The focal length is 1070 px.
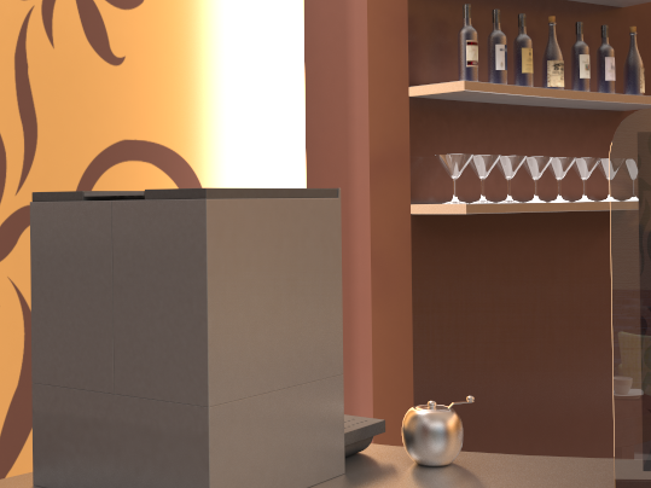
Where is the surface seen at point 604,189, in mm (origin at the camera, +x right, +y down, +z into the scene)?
(1177, -235, 4596)

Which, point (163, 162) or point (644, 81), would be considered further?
point (644, 81)

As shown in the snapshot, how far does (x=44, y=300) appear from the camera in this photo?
4.00 feet

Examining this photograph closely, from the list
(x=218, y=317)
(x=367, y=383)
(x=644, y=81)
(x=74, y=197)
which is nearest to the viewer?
(x=218, y=317)

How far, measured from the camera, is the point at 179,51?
13.1 ft

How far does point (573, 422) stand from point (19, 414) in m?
2.27

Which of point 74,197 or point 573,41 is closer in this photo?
point 74,197

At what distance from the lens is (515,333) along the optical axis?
4.27m

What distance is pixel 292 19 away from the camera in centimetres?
451

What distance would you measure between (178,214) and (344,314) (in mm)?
3946

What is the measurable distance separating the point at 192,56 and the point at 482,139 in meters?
1.16

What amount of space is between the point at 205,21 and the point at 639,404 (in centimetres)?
325

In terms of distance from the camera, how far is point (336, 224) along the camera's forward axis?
4.17ft

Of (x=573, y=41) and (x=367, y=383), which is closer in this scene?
(x=573, y=41)

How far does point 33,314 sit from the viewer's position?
1.23 m

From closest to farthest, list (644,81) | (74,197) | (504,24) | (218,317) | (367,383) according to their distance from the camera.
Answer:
1. (218,317)
2. (74,197)
3. (504,24)
4. (644,81)
5. (367,383)

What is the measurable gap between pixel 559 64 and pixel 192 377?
336cm

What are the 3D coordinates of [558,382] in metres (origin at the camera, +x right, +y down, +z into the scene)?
(0.94, 0.56, 4.44)

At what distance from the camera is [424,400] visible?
12.9 feet

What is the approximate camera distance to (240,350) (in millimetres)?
1126

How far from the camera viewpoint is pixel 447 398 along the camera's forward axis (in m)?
4.02

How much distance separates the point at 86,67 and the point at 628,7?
94.6 inches

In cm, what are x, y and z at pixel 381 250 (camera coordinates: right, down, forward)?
(20, 2, 397)
